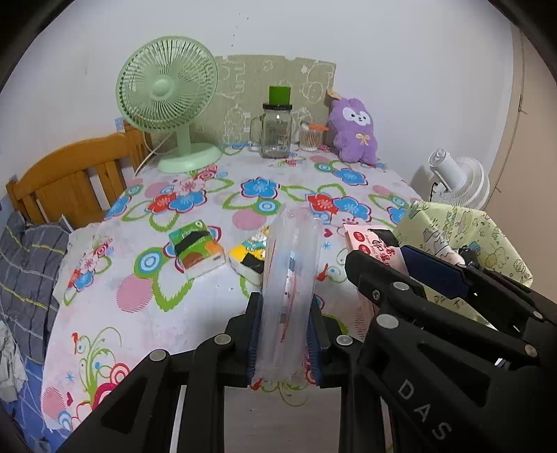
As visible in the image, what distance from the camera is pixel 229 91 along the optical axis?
0.48 metres

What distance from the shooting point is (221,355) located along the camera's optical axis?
0.230ft

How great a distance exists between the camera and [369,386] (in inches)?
2.02

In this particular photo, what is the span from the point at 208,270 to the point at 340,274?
16.0cm

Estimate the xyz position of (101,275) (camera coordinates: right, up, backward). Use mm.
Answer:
(-254, -45, -222)

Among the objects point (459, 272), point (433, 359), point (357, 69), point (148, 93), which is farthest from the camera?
point (357, 69)

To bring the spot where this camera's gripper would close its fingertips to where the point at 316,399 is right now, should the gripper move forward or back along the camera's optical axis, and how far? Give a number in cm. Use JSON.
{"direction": "forward", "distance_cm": 2.0}

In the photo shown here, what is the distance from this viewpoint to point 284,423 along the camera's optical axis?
13.3 centimetres

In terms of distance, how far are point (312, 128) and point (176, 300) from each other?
0.51 m

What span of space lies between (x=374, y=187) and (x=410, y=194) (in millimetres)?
103

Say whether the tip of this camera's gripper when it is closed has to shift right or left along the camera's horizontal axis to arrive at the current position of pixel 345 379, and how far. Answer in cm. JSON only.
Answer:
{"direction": "right", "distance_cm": 2.3}

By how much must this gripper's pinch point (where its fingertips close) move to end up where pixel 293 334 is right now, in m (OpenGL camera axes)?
(0.007, -0.011, 0.028)

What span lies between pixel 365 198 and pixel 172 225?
354mm

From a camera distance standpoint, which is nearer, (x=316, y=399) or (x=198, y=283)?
(x=316, y=399)

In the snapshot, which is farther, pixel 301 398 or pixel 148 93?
pixel 148 93

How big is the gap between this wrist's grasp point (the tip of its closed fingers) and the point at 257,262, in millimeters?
105

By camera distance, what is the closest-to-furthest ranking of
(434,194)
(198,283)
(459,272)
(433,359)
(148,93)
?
(433,359), (459,272), (198,283), (148,93), (434,194)

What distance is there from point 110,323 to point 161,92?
381 millimetres

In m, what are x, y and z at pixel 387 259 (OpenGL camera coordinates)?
(0.067, -0.010, -0.123)

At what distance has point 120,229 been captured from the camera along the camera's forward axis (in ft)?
0.96

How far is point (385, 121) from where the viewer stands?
0.59 m

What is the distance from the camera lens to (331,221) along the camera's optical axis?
13.05 inches

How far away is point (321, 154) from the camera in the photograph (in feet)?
1.83

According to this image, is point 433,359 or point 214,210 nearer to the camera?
point 433,359

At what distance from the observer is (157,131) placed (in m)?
0.35

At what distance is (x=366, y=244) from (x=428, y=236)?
0.365ft

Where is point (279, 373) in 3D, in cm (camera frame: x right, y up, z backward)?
(-0.1, -7.0, -10.0)
